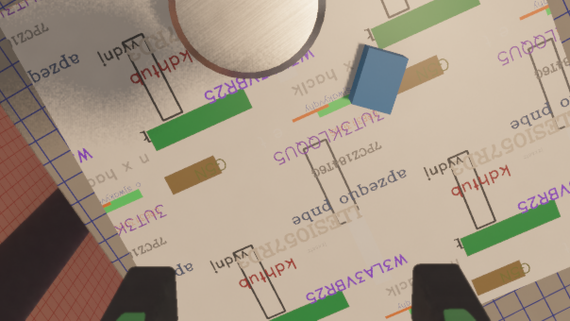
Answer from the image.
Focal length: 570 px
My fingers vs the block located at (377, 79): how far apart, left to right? Right: 55mm.
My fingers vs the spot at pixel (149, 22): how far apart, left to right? Left: 94mm.
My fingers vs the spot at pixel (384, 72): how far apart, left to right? Right: 59mm.
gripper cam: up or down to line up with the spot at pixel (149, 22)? Up.
